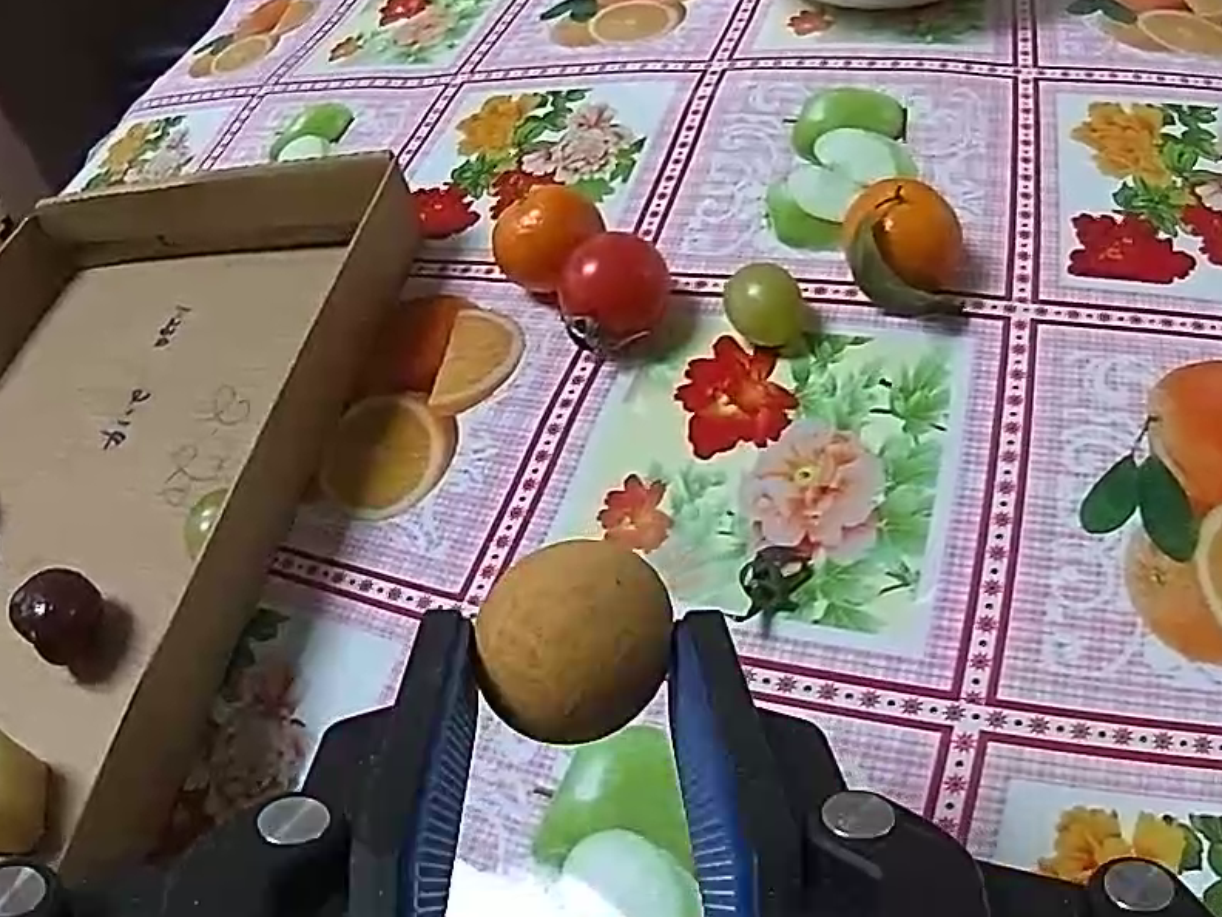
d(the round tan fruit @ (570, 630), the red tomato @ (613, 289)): 0.164 m
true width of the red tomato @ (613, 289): 0.032 m
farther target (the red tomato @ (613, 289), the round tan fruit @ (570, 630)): The red tomato
